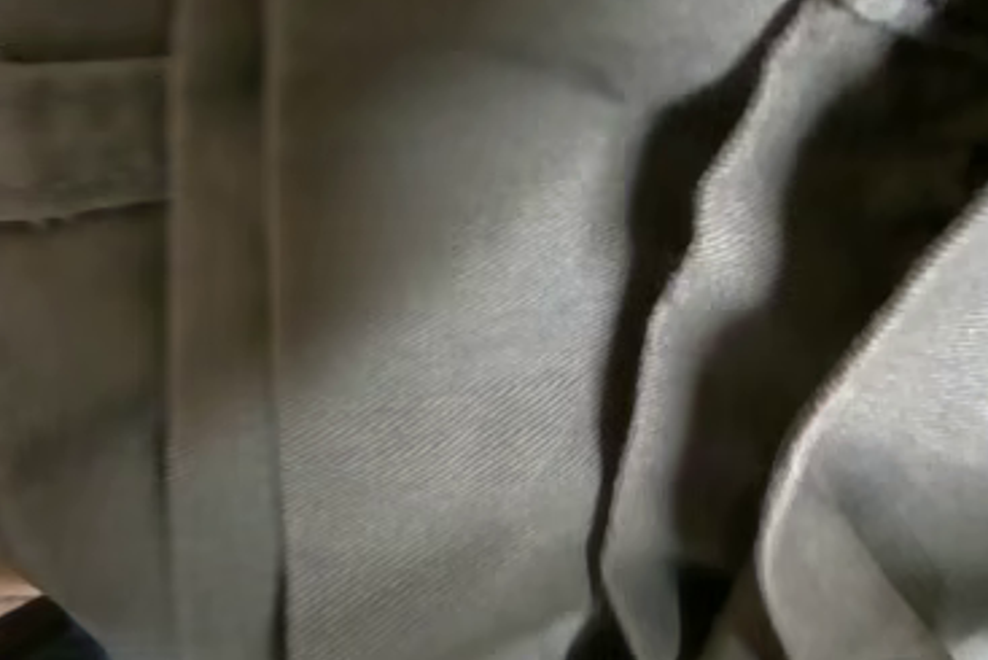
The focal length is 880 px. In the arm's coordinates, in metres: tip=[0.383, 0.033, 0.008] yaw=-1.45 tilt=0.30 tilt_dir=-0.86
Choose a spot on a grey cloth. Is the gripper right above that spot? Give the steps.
Grey cloth: pixel (537, 386)
Spot straight below the gripper: (618, 590)
Error right in the image ≈ -0.009 m
Error up in the image ≈ 0.025 m
Image right, in the arm's axes = (cos(yaw), sin(yaw)) = (cos(-1.45), sin(-1.45)) = (0.121, -0.993)
Image up, in the arm's axes = (-sin(yaw), cos(yaw)) = (0.993, 0.121)
Move = error right × image right + error up × image up = -0.009 × (0.121, -0.993) + 0.025 × (0.993, 0.121) = (0.024, 0.012) m
Target = tip + move = (0.383, 0.033) + (0.024, 0.012) = (0.407, 0.045) m
Distance to move = √(0.024² + 0.012²) = 0.027 m
Lined up (within 0.02 m)? 0.027 ≥ 0.02, so no
